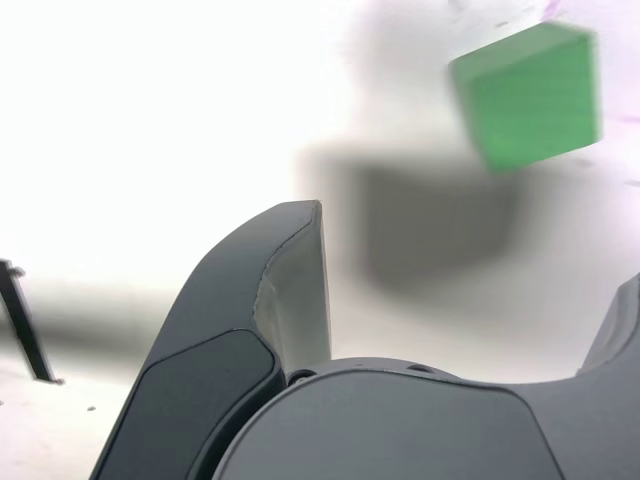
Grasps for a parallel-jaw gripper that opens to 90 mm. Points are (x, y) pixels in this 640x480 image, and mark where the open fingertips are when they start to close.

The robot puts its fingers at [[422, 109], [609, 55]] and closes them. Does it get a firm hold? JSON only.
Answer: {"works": true}

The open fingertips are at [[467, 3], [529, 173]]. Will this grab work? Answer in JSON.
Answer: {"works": true}

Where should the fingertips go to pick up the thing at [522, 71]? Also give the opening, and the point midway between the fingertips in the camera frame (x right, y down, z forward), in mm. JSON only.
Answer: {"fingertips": [[437, 121], [595, 60]], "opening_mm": 63, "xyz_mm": [82, -62, 164]}

